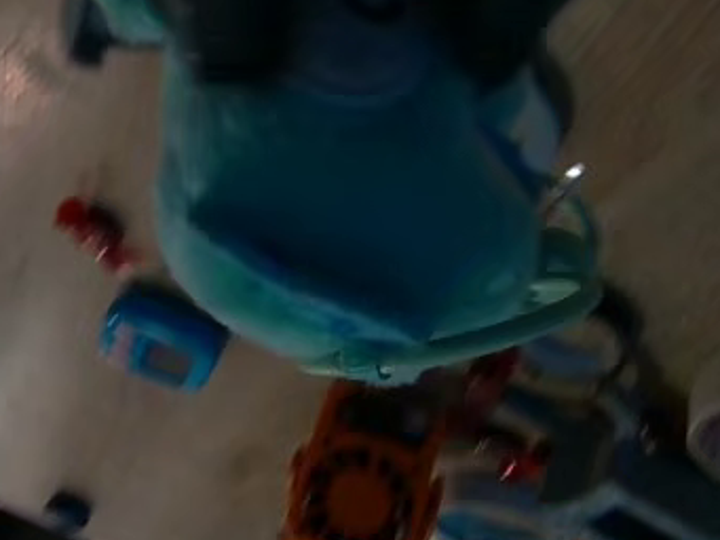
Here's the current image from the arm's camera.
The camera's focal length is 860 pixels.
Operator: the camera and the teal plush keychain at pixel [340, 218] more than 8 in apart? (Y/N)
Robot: N
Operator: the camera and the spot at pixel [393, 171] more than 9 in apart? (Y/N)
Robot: N
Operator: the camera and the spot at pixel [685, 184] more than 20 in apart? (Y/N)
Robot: N
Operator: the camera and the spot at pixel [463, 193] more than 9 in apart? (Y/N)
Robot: N
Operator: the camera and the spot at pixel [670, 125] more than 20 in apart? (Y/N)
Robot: N
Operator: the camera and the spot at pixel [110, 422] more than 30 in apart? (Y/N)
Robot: N
